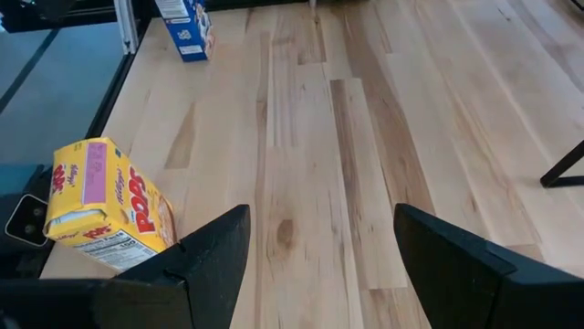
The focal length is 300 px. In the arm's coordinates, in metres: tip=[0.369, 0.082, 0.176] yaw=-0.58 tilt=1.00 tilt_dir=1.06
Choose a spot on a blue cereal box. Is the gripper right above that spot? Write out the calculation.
Blue cereal box: pixel (185, 17)
Going straight down, the gripper lands at: (332, 311)
Error right in the image ≈ -0.181 m
Error up in the image ≈ 0.357 m
Image right, in the arm's axes = (cos(yaw), sin(yaw)) = (cos(-0.58), sin(-0.58)) = (0.836, -0.548)
Image up, in the arm's axes = (-sin(yaw), cos(yaw)) = (0.548, 0.836)
Move = error right * image right + error up * image up = -0.181 * (0.836, -0.548) + 0.357 * (0.548, 0.836) = (0.044, 0.398) m
Target = tip + move = (0.369, 0.082) + (0.044, 0.398) = (0.413, 0.480) m
Distance to move = sqrt(0.044^2 + 0.398^2) = 0.400 m
Lined up (within 0.02 m)? 0.400 >= 0.02, so no
